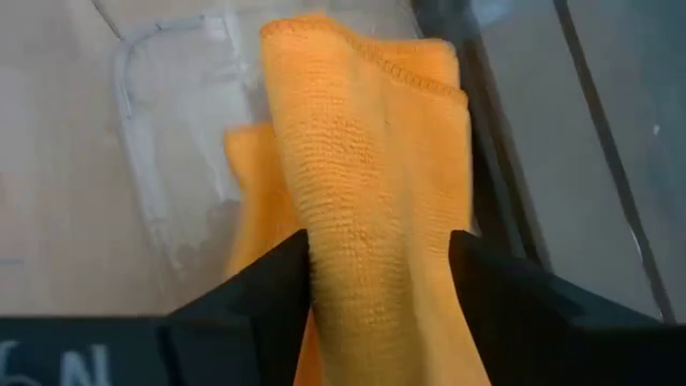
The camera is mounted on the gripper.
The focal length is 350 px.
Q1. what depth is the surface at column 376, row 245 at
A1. 106 mm

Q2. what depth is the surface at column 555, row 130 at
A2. 203 mm

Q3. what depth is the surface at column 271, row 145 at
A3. 150 mm

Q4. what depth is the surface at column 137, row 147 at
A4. 142 mm

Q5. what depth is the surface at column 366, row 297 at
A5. 102 mm

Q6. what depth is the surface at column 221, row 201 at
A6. 148 mm

